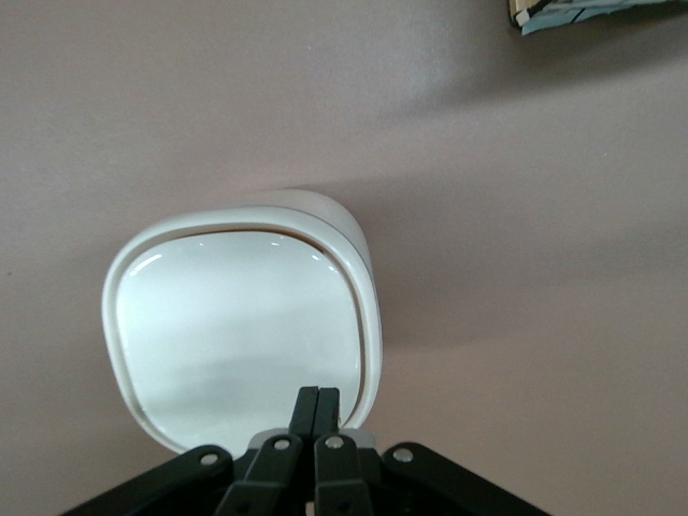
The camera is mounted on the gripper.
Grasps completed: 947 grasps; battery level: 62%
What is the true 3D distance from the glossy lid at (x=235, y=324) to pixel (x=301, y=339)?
3.1 cm
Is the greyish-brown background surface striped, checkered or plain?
plain
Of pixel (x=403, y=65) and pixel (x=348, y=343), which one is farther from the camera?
pixel (x=403, y=65)
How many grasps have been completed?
947 grasps
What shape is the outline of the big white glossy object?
It is a square with rounded corners.
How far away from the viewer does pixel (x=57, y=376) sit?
36.2 cm
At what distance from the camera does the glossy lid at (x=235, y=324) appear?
19.0 cm
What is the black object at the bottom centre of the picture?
a gripper
